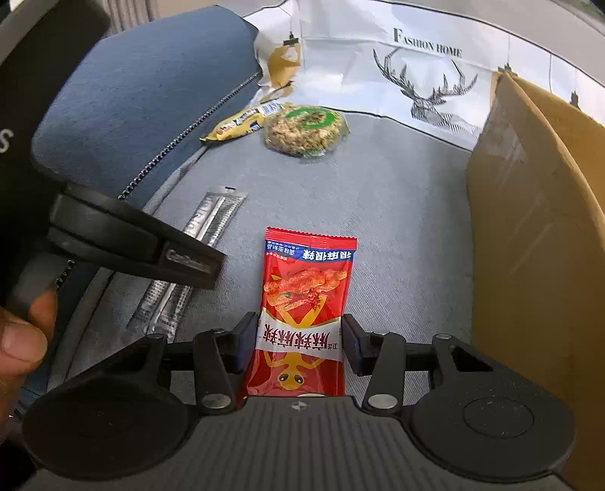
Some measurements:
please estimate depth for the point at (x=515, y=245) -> Approximately 13.7 centimetres
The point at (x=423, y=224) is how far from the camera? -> Approximately 22.7 centimetres
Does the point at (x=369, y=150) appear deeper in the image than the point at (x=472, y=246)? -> Yes
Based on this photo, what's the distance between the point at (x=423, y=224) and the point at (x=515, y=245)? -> Approximately 9.6 centimetres
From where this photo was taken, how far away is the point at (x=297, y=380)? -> Approximately 12.7 centimetres
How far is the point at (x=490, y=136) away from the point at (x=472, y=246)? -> Approximately 10.7 centimetres
